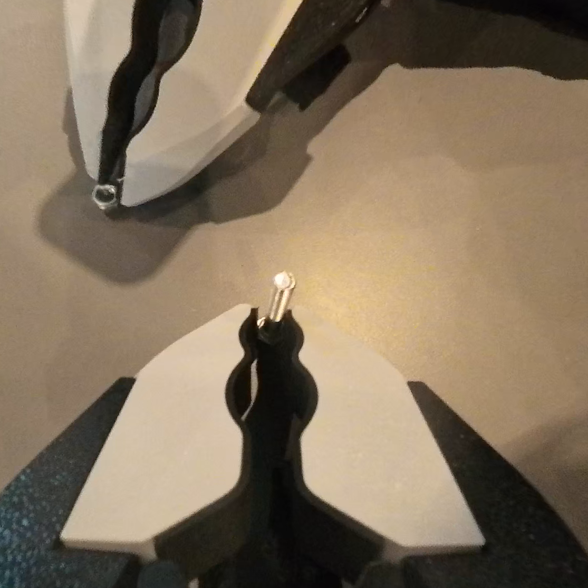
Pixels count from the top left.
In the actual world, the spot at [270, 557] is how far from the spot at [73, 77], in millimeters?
157 mm
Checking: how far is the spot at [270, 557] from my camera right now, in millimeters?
119 mm
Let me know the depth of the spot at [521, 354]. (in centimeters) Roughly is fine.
16 cm
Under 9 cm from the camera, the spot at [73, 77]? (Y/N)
N
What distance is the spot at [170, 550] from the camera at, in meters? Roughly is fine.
0.06 m
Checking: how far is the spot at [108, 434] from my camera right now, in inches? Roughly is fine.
3 in
